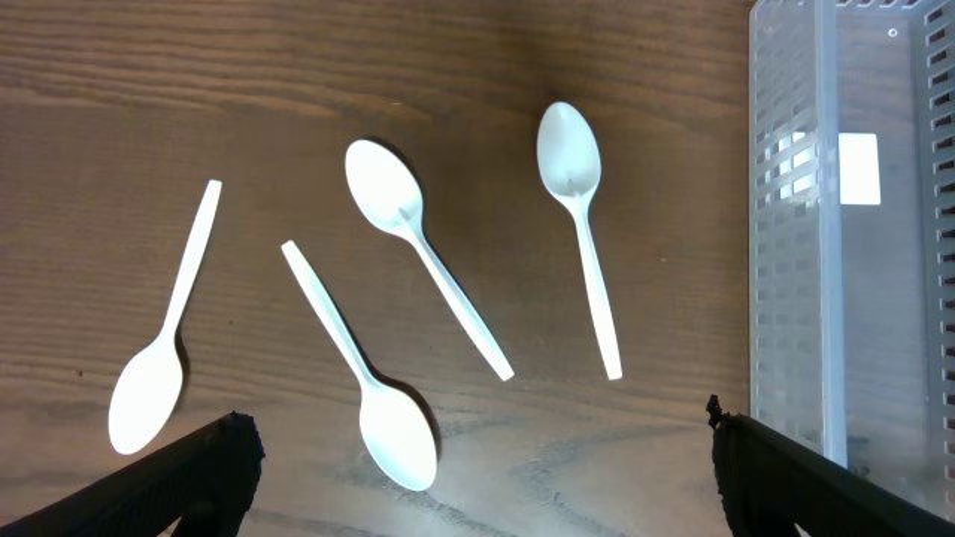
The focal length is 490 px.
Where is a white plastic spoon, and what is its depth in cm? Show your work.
Location: (569, 155)
Endpoints: (557, 103), (612, 378)
Apparent size = sqrt((612 - 557)**2 + (378 - 103)**2) = 280 px
True size ~ 17.0 cm
Depth = focal length * true size / apparent size = 490 * 17.0 / 280 = 29.8 cm
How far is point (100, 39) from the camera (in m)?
0.321
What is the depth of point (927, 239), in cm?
29.1
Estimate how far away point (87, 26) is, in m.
0.322
